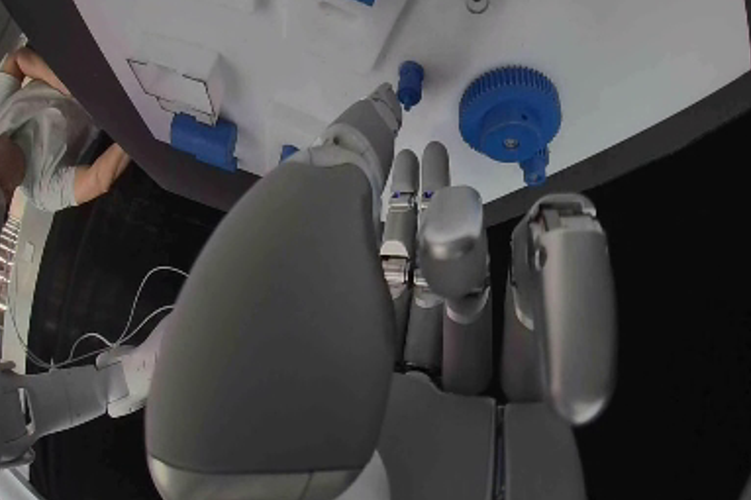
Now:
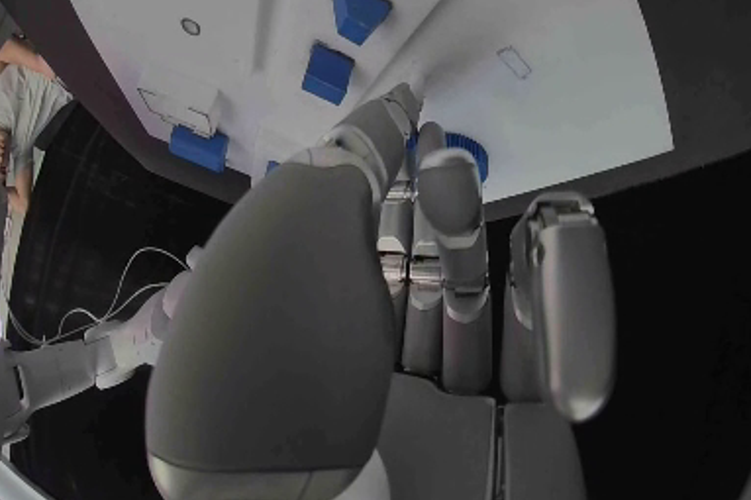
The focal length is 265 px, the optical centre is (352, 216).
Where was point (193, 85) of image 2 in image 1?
[189, 49]
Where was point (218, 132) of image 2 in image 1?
[223, 117]
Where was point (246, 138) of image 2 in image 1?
[256, 124]
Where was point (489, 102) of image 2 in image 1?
[564, 9]
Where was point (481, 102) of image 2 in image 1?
[555, 10]
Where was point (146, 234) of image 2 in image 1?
[166, 259]
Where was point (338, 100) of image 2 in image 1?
out of view
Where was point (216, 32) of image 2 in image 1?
out of view
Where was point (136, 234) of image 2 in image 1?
[157, 260]
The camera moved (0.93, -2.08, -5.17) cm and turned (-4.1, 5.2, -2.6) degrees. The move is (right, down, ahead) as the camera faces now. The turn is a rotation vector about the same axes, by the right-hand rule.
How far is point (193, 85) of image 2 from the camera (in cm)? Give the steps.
Same point in image 1: (189, 49)
Lens distortion: too large to triangulate
Depth by eye ≈ 17.9 cm
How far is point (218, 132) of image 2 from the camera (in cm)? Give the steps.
Same point in image 1: (223, 117)
Lens distortion: too large to triangulate
Depth by eye ≈ 25.9 cm
